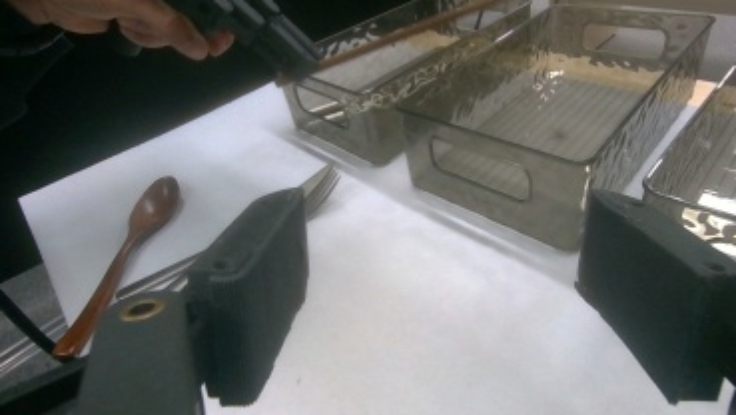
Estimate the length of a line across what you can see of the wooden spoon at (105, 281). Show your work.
Actual span ≈ 17.3 cm
Edges: (56, 355), (175, 178)
Span in the image = √((175 − 56)² + (355 − 178)²) = 213 px
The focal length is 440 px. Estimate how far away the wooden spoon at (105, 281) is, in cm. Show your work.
Depth = focal length × actual span / span in the image = 440 × 17.3 / 213 = 35.7 cm
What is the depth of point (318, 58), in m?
0.31
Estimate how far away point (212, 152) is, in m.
0.47
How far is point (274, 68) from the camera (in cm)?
30.5
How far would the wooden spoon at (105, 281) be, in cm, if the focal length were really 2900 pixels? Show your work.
Depth = focal length × actual span / span in the image = 2900 × 17.3 / 213 = 235.5 cm
